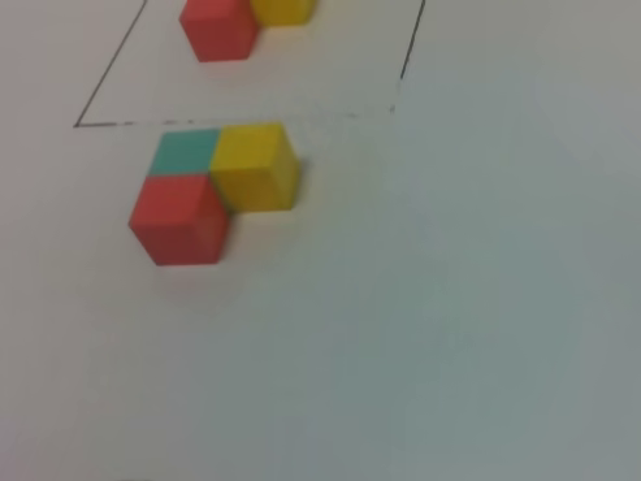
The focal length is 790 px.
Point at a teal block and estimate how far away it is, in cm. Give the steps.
Position in the image: (183, 152)
Opposite edges: (156, 154), (213, 151)
Size in the image = sqrt((213 - 156)^2 + (154 - 151)^2) = 57 px
Actual size ≈ 3.8 cm
Depth = focal length * actual size / size in the image = 790 * 3.8 / 57 = 52.7 cm
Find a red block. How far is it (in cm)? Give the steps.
Position in the image: (180, 217)
Opposite edges: (130, 219), (228, 219)
Size in the image = 228 - 130 = 98 px
Actual size ≈ 5.9 cm
Depth = focal length * actual size / size in the image = 790 * 5.9 / 98 = 47.6 cm
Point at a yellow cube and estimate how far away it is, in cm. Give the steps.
Position in the image: (255, 168)
Opposite edges: (211, 170), (299, 165)
Size in the image = sqrt((299 - 211)^2 + (170 - 165)^2) = 88 px
Actual size ≈ 5.9 cm
Depth = focal length * actual size / size in the image = 790 * 5.9 / 88 = 53.0 cm
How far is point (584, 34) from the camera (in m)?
0.576
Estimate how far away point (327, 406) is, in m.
0.418
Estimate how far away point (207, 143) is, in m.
0.508
